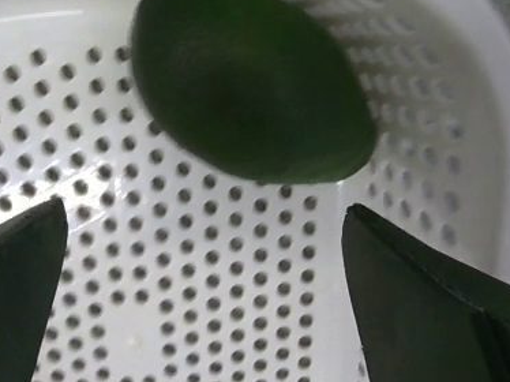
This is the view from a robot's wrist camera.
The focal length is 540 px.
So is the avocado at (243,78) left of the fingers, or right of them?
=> right
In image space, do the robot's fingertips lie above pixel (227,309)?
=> yes
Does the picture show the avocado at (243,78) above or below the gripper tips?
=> above
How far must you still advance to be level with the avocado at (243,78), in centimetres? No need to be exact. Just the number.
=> 4
